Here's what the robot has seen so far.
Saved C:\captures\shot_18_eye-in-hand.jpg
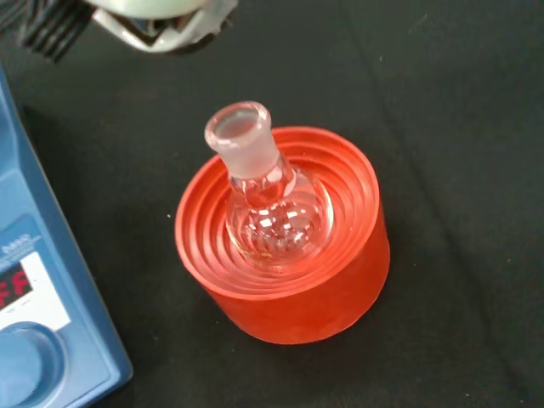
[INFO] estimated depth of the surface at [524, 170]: 26.7 centimeters
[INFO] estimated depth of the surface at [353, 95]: 32.3 centimeters
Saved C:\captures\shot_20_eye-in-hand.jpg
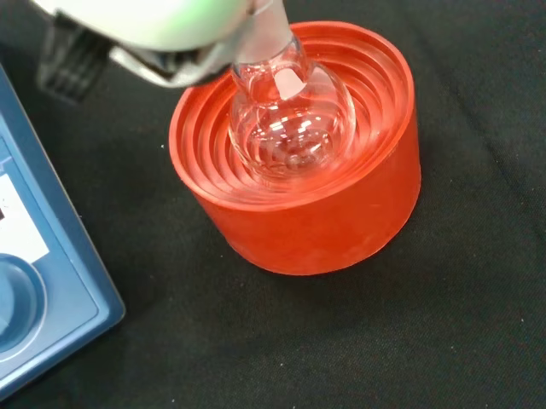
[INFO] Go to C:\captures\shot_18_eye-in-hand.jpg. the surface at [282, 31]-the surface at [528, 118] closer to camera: the surface at [528, 118]
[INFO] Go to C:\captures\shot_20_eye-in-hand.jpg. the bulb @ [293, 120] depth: 18.9 centimeters
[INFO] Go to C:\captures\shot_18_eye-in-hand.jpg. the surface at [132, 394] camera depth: 25.1 centimeters
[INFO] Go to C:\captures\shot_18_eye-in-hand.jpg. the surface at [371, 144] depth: 29.9 centimeters
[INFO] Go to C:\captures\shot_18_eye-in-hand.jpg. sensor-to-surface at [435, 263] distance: 25.1 centimeters
